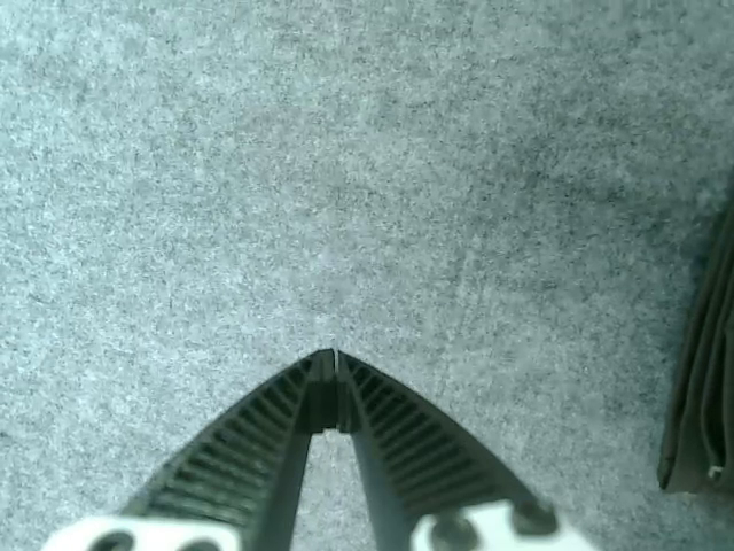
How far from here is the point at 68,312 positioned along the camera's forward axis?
0.278 m

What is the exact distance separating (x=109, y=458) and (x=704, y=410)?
0.963 ft

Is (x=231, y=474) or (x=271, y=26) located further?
(x=271, y=26)

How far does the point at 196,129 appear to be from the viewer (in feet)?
0.856

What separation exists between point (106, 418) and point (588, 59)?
30.0cm

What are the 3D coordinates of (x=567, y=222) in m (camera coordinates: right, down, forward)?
(0.094, -0.025, 0.241)

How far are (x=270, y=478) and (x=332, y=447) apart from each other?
0.605ft

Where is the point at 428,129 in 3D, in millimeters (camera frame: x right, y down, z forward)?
(30, -69, 244)

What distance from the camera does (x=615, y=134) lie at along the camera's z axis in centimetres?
23.5

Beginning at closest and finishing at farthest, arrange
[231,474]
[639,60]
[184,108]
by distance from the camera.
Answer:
1. [231,474]
2. [639,60]
3. [184,108]

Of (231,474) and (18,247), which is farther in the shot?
(18,247)

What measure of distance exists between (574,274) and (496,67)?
103 millimetres

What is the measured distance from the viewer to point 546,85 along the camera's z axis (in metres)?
0.236

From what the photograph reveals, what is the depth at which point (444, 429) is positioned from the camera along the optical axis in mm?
100

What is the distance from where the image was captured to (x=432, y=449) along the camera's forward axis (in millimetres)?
95

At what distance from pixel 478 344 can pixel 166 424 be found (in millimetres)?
168

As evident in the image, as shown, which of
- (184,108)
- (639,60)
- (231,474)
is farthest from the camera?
(184,108)

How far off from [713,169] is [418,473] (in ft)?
0.719

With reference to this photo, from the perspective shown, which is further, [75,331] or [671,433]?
[75,331]

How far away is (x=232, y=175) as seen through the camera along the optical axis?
26.1 centimetres

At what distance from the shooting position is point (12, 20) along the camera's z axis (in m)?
0.269

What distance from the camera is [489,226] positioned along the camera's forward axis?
0.805 feet

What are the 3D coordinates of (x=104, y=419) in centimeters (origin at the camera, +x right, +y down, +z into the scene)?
(-14.0, 7.7, 27.9)
